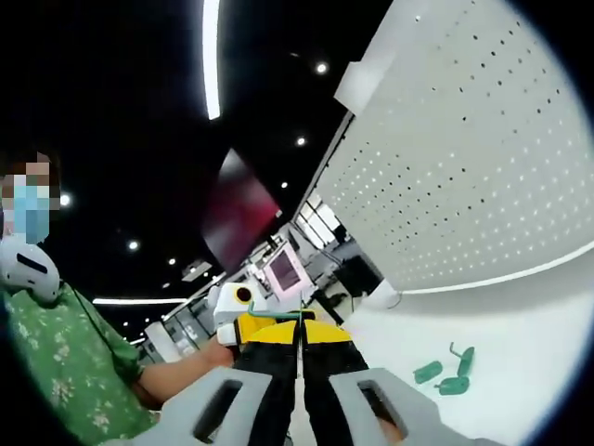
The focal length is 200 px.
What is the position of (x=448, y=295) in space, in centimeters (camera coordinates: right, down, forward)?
(30.0, 13.3, 29.6)

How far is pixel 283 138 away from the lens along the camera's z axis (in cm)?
327.2

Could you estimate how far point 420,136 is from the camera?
0.21 meters

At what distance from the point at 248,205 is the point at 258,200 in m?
0.07

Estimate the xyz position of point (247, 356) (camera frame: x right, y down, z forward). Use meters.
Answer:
(-0.021, 0.051, 0.066)

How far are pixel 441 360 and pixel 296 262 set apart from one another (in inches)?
26.78

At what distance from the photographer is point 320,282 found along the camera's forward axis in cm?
468.4

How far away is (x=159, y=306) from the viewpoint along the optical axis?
4.61 metres

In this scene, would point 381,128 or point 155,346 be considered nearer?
point 381,128

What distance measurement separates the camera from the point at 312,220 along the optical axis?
622.4 centimetres

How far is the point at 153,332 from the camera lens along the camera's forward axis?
472.1 centimetres

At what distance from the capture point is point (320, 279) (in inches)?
185.64

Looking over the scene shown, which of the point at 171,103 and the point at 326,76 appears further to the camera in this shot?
the point at 326,76

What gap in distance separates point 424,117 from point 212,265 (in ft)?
19.83

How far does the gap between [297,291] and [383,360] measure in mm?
602

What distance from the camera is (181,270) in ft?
14.99

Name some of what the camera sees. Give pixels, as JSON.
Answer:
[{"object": "hook", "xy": [277, 315]}]

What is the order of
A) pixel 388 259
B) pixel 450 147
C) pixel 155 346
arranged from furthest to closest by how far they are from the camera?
pixel 155 346, pixel 388 259, pixel 450 147
